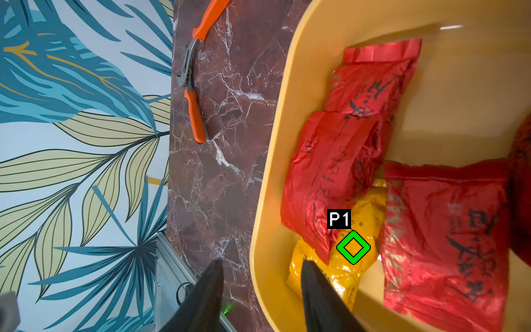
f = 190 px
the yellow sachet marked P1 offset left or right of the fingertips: 2.6 inches to the right
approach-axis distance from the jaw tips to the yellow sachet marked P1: 1.3 inches
